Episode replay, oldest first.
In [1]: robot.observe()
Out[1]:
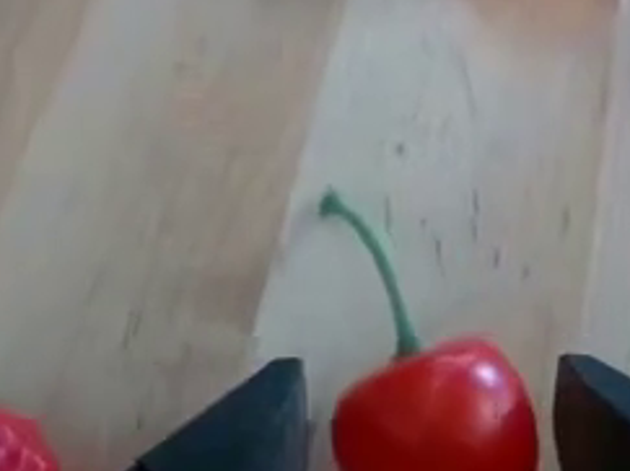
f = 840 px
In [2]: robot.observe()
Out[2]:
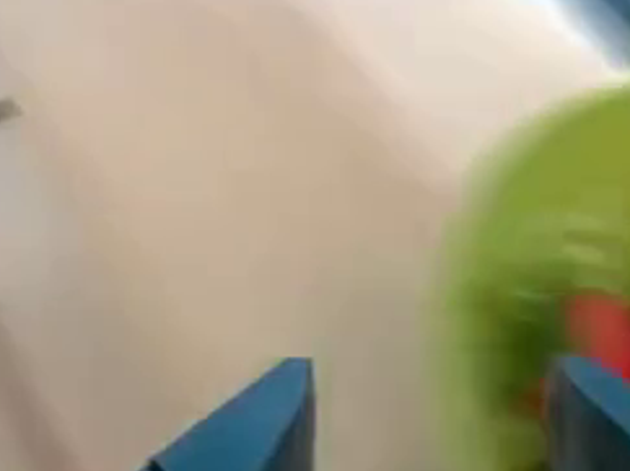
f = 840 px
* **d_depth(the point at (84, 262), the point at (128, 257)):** 158 millimeters
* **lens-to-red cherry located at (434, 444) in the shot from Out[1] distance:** 94 millimeters
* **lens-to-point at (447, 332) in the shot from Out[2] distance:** 161 millimeters
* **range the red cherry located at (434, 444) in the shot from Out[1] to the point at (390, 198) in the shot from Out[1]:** 45 millimeters
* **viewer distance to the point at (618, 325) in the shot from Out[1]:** 116 millimeters
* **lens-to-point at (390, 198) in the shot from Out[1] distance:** 128 millimeters
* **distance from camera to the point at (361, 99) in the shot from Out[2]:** 278 millimeters
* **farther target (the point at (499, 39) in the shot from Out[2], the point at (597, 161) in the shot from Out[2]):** The point at (499, 39) in the shot from Out[2]
